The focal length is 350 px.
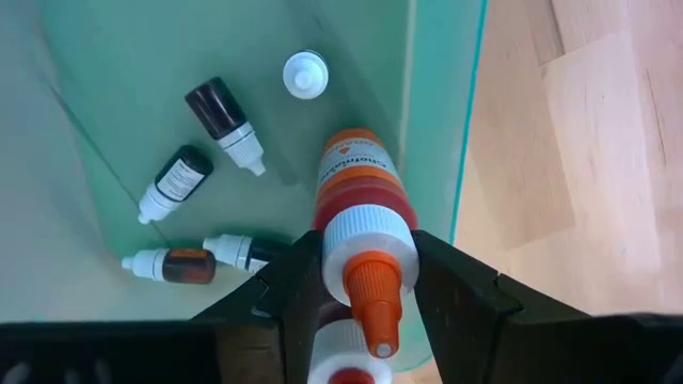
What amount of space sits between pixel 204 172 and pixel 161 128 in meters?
0.034

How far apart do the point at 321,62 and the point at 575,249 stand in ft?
0.619

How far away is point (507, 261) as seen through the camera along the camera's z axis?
21.3 cm

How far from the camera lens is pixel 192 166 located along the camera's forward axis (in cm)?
16.6

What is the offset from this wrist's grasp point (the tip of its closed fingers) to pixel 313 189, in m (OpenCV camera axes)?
(-0.025, -0.020, 0.082)

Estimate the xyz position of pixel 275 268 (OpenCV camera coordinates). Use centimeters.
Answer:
(-1.5, 1.7, 7.9)

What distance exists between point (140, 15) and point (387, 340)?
17.2 cm

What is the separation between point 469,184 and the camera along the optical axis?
0.193 metres

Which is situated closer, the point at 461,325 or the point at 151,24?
the point at 461,325

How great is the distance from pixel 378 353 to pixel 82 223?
196mm

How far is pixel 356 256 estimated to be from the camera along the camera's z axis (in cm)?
9.3

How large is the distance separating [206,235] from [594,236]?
23.0cm

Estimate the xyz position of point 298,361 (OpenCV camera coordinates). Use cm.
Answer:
(-0.9, 3.5, 7.2)

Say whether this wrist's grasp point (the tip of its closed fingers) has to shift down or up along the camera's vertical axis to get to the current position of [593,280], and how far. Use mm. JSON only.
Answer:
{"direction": "down", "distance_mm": 37}

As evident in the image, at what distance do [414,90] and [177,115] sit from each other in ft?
0.391

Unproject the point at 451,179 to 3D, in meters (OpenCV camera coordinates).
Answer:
(0.061, -0.007, 0.191)

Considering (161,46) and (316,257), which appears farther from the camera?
(161,46)

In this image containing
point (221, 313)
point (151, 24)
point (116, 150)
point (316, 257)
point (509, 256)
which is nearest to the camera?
point (221, 313)

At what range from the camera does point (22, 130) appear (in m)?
0.175

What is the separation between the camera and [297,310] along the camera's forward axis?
0.069 m

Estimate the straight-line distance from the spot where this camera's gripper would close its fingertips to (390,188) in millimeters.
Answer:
21

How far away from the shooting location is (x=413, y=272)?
0.314 ft

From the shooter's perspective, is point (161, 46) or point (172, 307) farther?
point (172, 307)

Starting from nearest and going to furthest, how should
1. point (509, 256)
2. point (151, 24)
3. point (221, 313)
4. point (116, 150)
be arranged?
point (221, 313)
point (151, 24)
point (116, 150)
point (509, 256)

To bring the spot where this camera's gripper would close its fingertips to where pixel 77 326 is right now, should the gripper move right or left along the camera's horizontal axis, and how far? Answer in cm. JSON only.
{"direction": "left", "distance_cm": 3.8}

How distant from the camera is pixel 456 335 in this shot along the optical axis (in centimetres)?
7.9

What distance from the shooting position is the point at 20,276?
0.681ft
